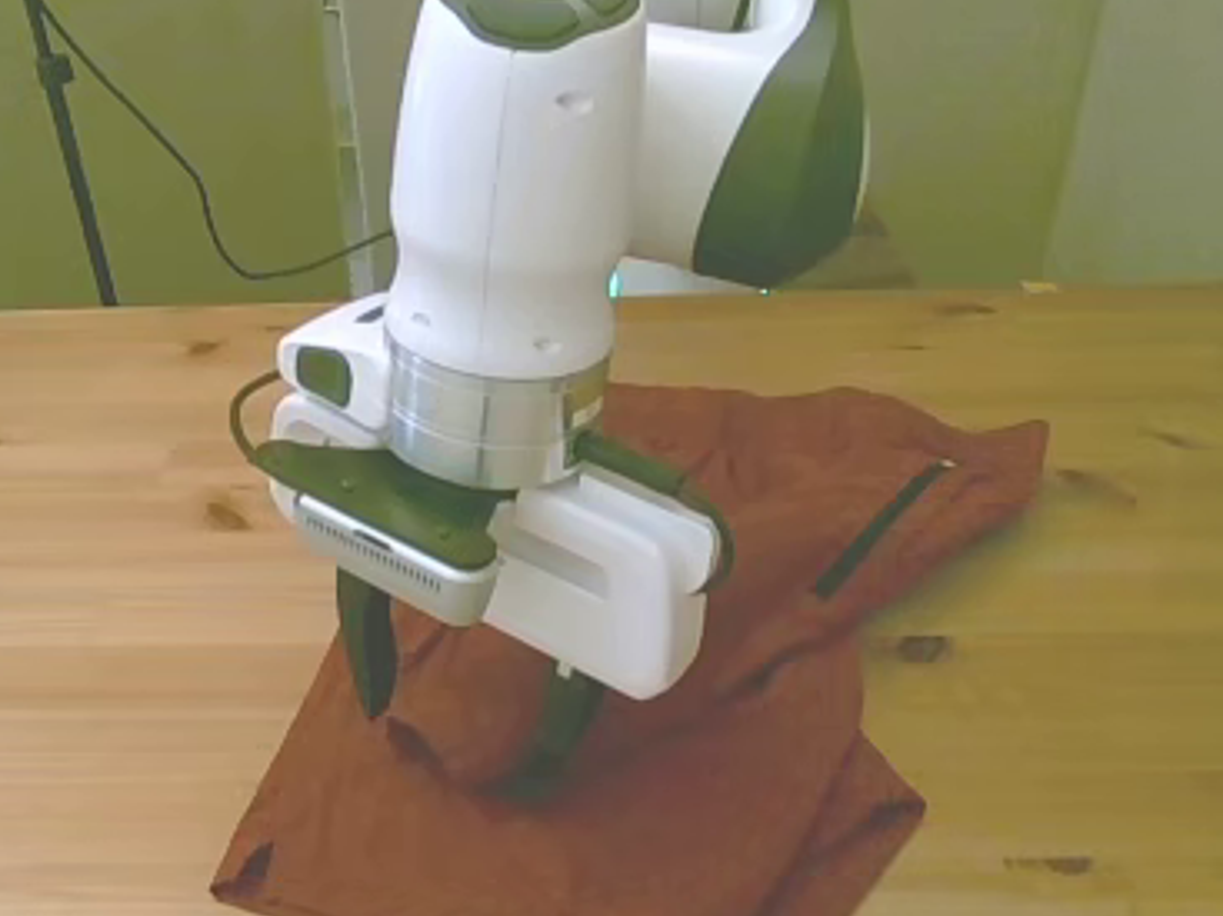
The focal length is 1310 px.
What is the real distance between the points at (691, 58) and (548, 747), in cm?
28.9
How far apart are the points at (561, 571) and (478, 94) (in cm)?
18.7
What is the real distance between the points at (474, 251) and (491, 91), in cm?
5.4
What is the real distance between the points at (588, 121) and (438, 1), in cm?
6.4
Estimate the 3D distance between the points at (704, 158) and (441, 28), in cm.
12.2
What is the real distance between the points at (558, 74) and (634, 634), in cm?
20.7
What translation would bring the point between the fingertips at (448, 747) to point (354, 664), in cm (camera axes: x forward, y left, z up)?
0.0, 4.3, 3.8
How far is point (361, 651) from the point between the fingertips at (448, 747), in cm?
6.1
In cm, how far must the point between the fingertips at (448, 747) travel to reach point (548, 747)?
6.7
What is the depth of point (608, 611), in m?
0.494
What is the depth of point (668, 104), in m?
0.495
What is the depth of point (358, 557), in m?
0.578
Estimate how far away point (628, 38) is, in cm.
42.7
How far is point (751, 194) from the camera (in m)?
0.494
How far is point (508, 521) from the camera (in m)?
0.511
